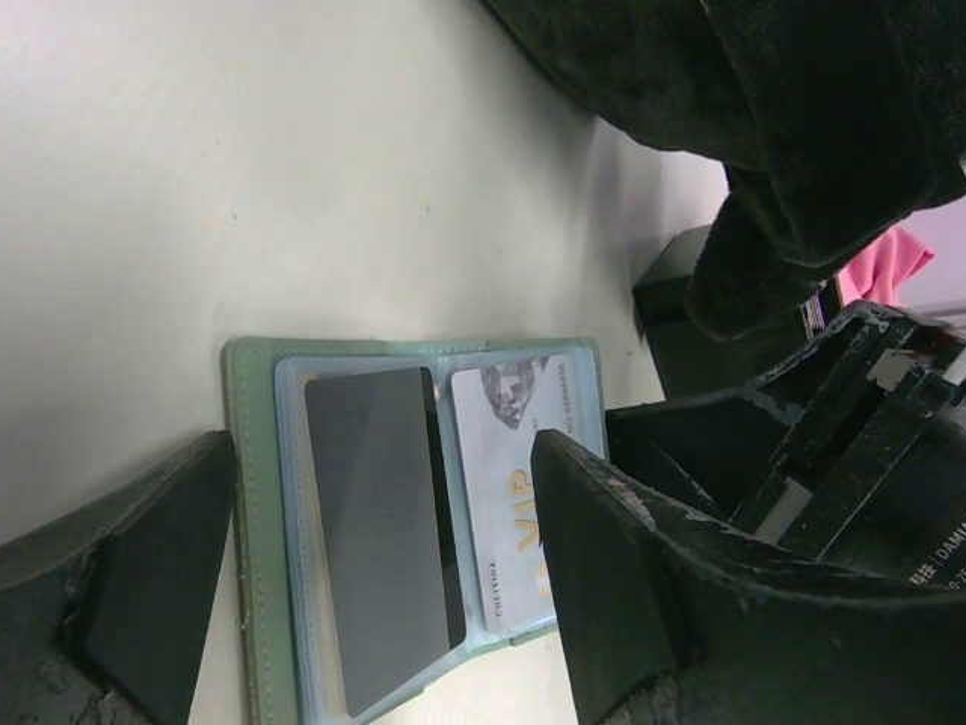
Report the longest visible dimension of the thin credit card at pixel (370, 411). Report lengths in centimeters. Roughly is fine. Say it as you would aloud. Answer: nine centimetres
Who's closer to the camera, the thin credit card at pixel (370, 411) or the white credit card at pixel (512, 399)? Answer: the thin credit card
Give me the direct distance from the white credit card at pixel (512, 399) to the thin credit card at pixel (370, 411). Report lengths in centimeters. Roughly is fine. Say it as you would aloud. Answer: six centimetres
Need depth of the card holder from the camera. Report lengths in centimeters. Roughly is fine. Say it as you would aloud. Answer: sixteen centimetres
